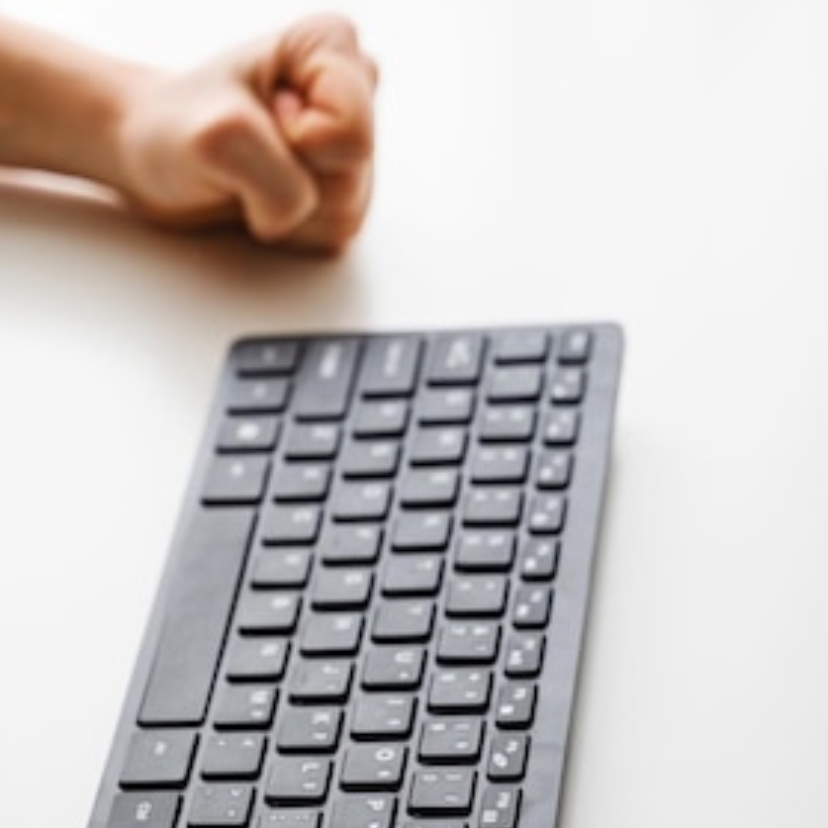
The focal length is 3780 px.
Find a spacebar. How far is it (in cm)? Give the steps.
Position in the image: (197, 615)
Edges: (167, 725), (224, 508)
Apparent span = √((224 − 167)² + (725 − 508)²) = 224 px
True span ≈ 6.2 cm
Distance = focal length × true span ÷ apparent span = 3780 × 6.2 ÷ 224 = 104.6 cm
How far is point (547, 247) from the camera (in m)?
1.161
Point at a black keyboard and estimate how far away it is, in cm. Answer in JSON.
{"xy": [348, 704], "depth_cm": 100.1}
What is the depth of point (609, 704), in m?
1.002
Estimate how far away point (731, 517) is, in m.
1.053
